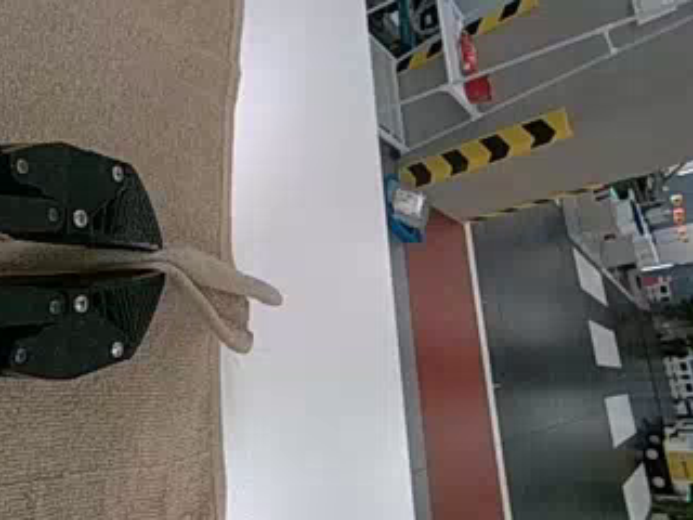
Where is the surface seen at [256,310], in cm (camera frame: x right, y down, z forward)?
(-6.2, 3.5, 32.0)

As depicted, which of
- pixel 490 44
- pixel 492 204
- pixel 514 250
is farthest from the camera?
pixel 514 250

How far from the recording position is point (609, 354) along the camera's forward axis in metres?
6.63

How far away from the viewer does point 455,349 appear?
261.9cm

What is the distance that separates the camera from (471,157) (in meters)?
2.21

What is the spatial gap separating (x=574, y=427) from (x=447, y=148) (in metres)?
3.34

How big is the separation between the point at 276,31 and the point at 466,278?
2.73 metres

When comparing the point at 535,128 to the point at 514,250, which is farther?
the point at 514,250

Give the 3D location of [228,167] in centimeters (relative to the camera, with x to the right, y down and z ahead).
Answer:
(-8.1, -6.3, 31.6)

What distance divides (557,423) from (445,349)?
2.05 meters

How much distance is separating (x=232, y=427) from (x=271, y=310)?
0.08 m

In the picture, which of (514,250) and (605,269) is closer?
(514,250)

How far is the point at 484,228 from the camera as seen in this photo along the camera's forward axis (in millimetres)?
3509

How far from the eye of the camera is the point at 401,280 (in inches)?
89.40

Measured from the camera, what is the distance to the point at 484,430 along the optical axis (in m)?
2.69

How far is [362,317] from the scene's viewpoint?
0.42 metres

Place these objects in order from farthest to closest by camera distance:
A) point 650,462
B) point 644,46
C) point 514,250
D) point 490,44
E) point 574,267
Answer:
point 650,462 → point 574,267 → point 514,250 → point 490,44 → point 644,46

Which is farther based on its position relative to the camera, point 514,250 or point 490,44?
point 514,250

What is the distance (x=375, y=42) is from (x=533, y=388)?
2.71 meters

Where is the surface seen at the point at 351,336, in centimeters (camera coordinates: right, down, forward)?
(0.4, 6.5, 40.1)

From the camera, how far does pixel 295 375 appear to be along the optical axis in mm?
336

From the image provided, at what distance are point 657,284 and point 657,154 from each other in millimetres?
12537

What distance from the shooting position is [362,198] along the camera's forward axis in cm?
46.5
